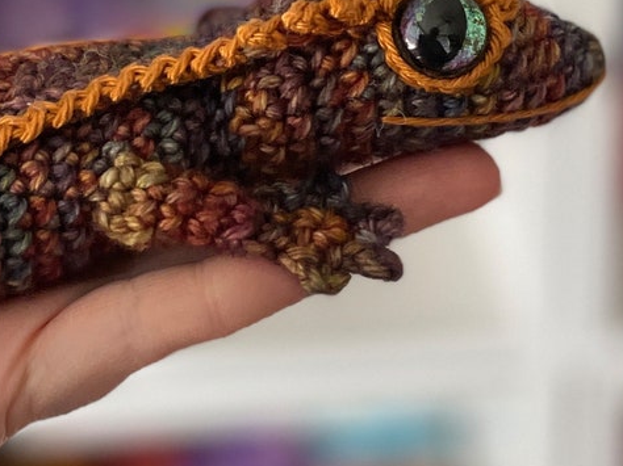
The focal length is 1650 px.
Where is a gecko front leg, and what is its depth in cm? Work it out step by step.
Pixel: (249, 221)
Edges: (96, 189), (393, 252)
Apparent span = √((393 − 96)² + (252 − 189)²) = 304 px
Physical span ≈ 5.6 cm
Depth = focal length × physical span / apparent span = 1650 × 5.6 / 304 = 30.4 cm
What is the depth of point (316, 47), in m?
0.308
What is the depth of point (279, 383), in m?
0.449
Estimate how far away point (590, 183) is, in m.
0.408
